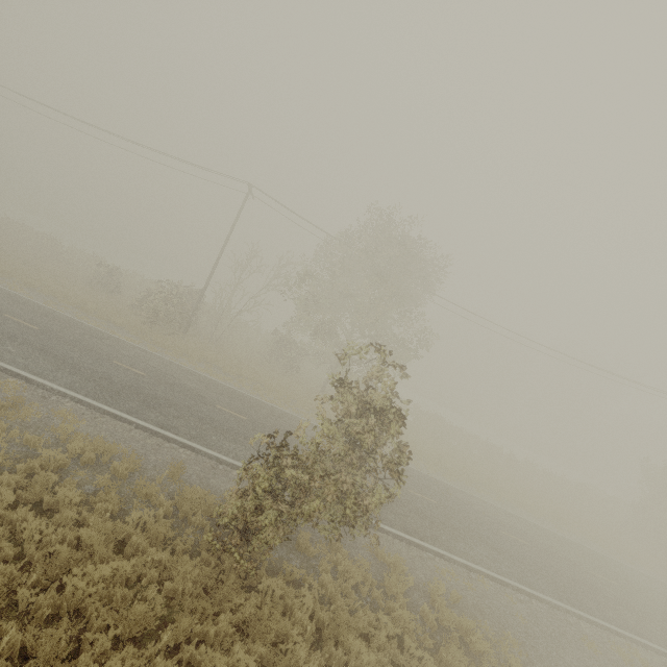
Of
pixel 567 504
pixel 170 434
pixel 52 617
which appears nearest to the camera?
pixel 52 617

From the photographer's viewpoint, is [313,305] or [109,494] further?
[313,305]

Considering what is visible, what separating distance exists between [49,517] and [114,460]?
7.55 ft

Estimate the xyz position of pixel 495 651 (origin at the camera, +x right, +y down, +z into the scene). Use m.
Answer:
(4.47, 8.78, 9.20)

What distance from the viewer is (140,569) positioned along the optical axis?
6945mm

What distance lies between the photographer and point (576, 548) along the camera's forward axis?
18812mm

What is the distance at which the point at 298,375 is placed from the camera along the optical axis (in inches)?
1110

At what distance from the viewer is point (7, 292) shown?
17.5m

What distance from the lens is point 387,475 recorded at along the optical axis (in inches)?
651

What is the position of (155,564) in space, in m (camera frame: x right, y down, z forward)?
(-3.93, 5.11, 7.38)

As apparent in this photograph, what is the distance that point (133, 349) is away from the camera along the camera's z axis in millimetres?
17641

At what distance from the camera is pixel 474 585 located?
11641 millimetres

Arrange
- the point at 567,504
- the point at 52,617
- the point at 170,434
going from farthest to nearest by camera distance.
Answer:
the point at 567,504, the point at 170,434, the point at 52,617

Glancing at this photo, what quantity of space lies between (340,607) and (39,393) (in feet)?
37.0

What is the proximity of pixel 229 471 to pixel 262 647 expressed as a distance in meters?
5.63

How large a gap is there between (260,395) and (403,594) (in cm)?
1299

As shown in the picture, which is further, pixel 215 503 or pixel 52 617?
pixel 215 503

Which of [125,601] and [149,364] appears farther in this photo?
[149,364]

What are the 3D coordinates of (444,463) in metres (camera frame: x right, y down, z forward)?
(7.59, 8.87, 22.80)

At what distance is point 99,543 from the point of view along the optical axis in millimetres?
6953
